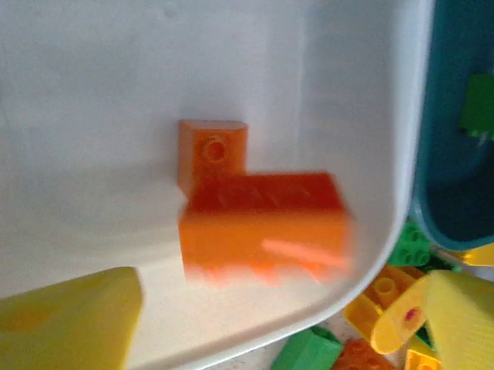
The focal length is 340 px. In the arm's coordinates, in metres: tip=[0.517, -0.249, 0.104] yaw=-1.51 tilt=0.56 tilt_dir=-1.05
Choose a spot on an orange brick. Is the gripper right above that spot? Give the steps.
Orange brick: pixel (263, 223)
Going straight down, the gripper lands at: (250, 252)
Gap right in the image ≈ 0.004 m
Gap up in the image ≈ 0.011 m
Image right, in the arm's axes = (cos(yaw), sin(yaw)) = (cos(-1.51), sin(-1.51)) = (0.061, -0.998)
Image up, in the arm's axes = (-sin(yaw), cos(yaw)) = (0.998, 0.061)
Move = gap right · image right + gap up · image up = 0.004 · (0.061, -0.998) + 0.011 · (0.998, 0.061) = (0.011, -0.003) m
Target = tip + move = (0.517, -0.249) + (0.011, -0.003) = (0.528, -0.252) m
Distance to move = √(0.011² + (-0.003)²) = 0.011 m
Lined up (within 0.02 m)? 0.011 < 0.02, so yes
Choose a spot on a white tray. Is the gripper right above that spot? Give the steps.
White tray: pixel (301, 47)
Going straight down, the gripper lands at: (250, 252)
Gap right in the image ≈ 0.053 m
Gap up in the image ≈ 0.072 m
Image right, in the arm's axes = (cos(yaw), sin(yaw)) = (cos(-1.51), sin(-1.51)) = (0.061, -0.998)
Image up, in the arm's axes = (-sin(yaw), cos(yaw)) = (0.998, 0.061)
Move = gap right · image right + gap up · image up = 0.053 · (0.061, -0.998) + 0.072 · (0.998, 0.061) = (0.075, -0.049) m
Target = tip + move = (0.517, -0.249) + (0.075, -0.049) = (0.592, -0.298) m
Distance to move = √(0.075² + (-0.049)²) = 0.090 m
Lined up (within 0.02 m)? 0.090 ≥ 0.02, so no
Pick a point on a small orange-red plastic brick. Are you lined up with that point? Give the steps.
Small orange-red plastic brick: pixel (359, 356)
Going straight down, the gripper lands at: (250, 252)
Gap right in the image ≈ 0.103 m
Gap up in the image ≈ -0.133 m
Image right, in the arm's axes = (cos(yaw), sin(yaw)) = (cos(-1.51), sin(-1.51)) = (0.061, -0.998)
Image up, in the arm's axes = (-sin(yaw), cos(yaw)) = (0.998, 0.061)
Move = gap right · image right + gap up · image up = 0.103 · (0.061, -0.998) + (-0.133) · (0.998, 0.061) = (-0.126, -0.111) m
Target = tip + move = (0.517, -0.249) + (-0.126, -0.111) = (0.391, -0.360) m
Distance to move = √((-0.126)² + (-0.111)²) = 0.168 m
Lined up (within 0.02 m)? 0.168 ≥ 0.02, so no
